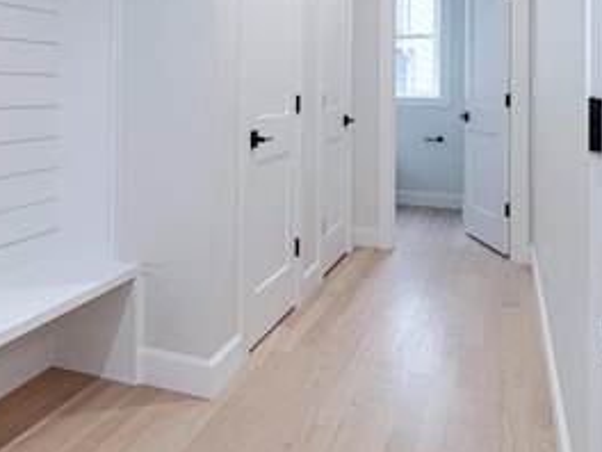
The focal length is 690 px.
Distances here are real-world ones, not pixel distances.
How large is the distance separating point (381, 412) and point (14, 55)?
6.27 feet

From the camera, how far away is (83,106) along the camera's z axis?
267 cm

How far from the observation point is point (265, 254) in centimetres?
328

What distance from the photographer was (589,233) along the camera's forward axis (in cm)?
163

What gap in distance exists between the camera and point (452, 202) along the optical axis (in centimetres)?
726

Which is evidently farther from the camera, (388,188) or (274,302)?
(388,188)

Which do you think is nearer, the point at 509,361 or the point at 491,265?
the point at 509,361

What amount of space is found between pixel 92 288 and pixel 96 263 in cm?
31

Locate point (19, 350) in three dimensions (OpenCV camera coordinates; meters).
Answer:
(-1.12, 0.49, 2.64)

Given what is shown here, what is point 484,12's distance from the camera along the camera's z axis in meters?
5.36

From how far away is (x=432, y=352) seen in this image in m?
3.32

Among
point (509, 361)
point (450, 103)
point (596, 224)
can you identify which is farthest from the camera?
point (450, 103)

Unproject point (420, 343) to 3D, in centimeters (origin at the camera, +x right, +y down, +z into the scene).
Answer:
(53, 53, 343)

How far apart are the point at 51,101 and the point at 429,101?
17.0 ft

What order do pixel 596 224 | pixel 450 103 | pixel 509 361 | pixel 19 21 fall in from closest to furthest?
1. pixel 596 224
2. pixel 19 21
3. pixel 509 361
4. pixel 450 103

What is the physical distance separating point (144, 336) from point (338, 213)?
2278 mm

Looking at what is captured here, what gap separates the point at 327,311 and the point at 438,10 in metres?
4.38

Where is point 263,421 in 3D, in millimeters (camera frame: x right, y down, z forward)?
(-153, 686, 2569)

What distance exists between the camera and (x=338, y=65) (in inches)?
182

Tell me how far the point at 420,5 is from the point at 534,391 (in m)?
5.11

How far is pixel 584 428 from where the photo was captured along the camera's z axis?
1834mm

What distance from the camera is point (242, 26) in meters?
2.81

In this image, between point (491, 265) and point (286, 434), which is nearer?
point (286, 434)
